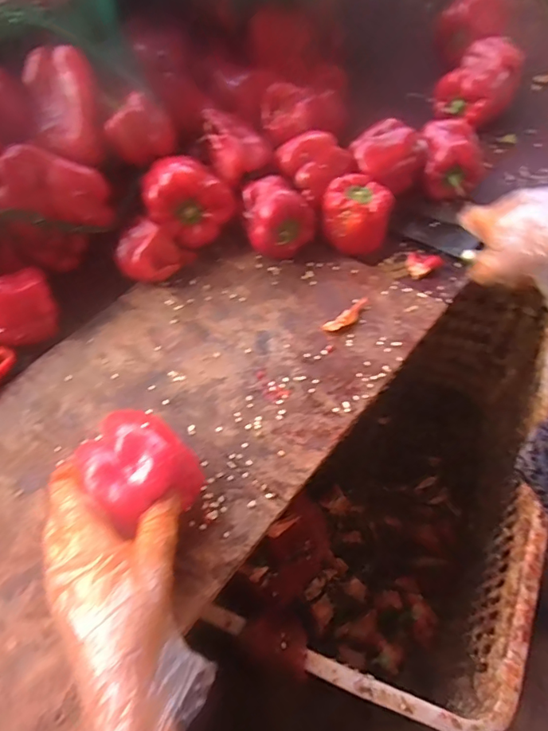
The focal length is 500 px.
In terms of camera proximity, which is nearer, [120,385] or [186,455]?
[186,455]

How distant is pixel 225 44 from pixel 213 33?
2.1 cm

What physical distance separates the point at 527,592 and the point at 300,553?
216mm

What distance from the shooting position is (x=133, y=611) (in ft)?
1.00

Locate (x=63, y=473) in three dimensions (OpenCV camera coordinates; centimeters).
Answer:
(-16.3, 8.4, 39.1)

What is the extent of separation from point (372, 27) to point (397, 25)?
0.189 ft

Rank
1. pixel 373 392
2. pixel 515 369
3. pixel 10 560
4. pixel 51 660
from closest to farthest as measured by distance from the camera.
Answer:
1. pixel 51 660
2. pixel 10 560
3. pixel 373 392
4. pixel 515 369

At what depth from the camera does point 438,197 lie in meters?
0.65

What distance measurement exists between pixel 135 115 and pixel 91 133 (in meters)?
0.05

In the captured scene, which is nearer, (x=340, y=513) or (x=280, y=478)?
(x=280, y=478)

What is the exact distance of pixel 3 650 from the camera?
38.0 centimetres

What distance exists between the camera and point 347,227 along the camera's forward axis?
570 mm

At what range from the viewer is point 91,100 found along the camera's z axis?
536 millimetres

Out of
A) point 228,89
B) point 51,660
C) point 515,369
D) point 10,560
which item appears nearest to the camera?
point 51,660

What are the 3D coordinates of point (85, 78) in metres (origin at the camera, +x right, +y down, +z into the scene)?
(-0.201, -0.306, 0.537)

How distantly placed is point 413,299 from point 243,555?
1.081ft

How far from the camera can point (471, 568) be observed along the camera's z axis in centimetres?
70.2

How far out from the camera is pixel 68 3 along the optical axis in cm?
54.0

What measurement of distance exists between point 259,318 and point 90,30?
1.208ft

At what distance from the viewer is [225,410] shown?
48.4 centimetres

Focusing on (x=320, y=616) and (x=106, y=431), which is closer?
(x=106, y=431)

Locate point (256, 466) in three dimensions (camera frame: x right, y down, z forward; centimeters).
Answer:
(-1.6, 9.0, 45.3)

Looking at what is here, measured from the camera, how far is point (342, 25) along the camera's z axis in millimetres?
848
